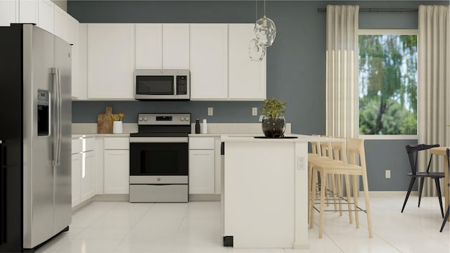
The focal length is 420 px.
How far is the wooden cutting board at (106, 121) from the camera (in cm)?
603.1
